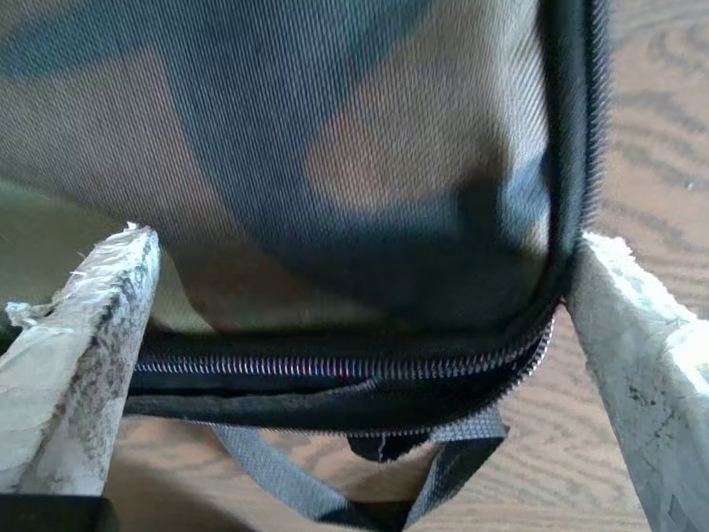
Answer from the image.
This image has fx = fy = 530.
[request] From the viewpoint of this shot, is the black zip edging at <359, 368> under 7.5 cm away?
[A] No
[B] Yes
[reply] A
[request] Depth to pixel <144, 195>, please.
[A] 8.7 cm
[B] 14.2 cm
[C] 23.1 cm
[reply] B
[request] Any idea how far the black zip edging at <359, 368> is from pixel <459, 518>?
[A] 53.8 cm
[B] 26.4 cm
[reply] B
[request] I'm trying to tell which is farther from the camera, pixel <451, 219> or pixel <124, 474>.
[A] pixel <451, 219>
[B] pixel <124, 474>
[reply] B
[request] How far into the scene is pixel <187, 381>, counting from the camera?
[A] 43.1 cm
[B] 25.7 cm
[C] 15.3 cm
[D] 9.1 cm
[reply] C
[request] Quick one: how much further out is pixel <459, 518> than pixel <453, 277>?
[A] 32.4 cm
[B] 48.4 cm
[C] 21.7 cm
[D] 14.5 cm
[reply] C
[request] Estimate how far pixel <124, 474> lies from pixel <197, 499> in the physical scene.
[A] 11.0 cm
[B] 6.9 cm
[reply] B
